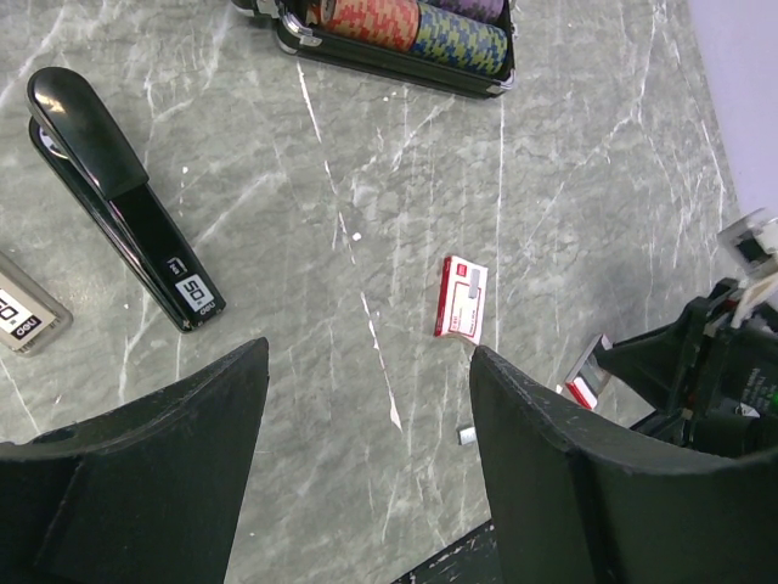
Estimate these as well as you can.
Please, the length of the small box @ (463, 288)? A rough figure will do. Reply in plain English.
In real life, the small box @ (463, 288) is about 0.06m long.
